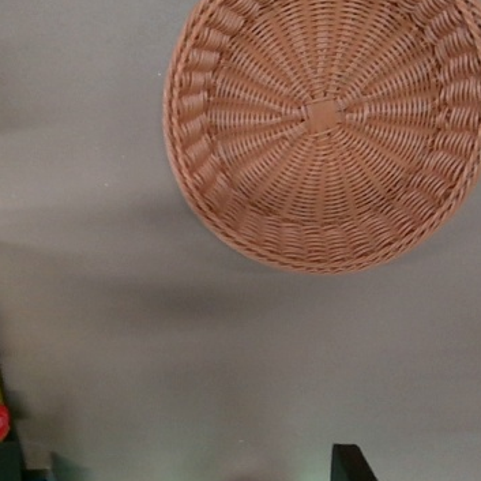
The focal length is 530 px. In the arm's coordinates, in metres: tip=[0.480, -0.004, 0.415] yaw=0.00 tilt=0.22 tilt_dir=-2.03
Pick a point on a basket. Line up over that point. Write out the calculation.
Basket: at (333, 106)
Spot straight below the gripper: (241, 195)
Offset right in the image ≈ 0.087 m
Offset up in the image ≈ 0.084 m
Image right, in the arm's axes = (cos(yaw), sin(yaw)) = (cos(0.00), sin(0.00)) = (1.000, 0.000)
Image up, in the arm's axes = (-sin(yaw), cos(yaw)) = (0.000, 1.000)
Move = offset right · image right + offset up · image up = 0.087 · (1.000, 0.000) + 0.084 · (0.000, 1.000) = (0.087, 0.084) m
New position = tip + move = (0.480, -0.004) + (0.087, 0.084) = (0.567, 0.080) m
Distance to move = √(0.087² + 0.084²) = 0.121 m
Already lined up (within 0.02 m)? 0.121 ≥ 0.02, so no
